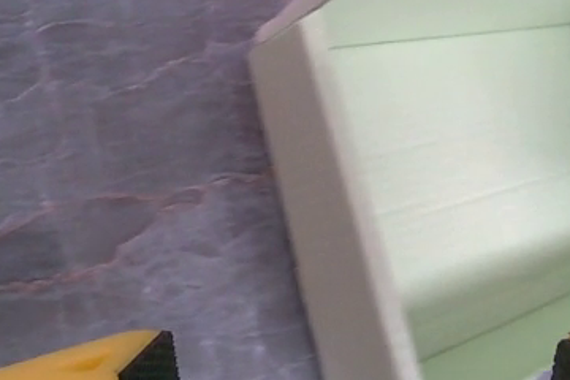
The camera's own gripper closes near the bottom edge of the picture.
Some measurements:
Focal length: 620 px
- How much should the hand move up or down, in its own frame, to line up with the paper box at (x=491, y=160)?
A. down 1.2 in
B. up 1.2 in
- A
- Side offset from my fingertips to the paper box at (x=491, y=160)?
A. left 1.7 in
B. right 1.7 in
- B
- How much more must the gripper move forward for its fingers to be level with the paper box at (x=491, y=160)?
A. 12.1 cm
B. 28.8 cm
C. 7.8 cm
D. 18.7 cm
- A
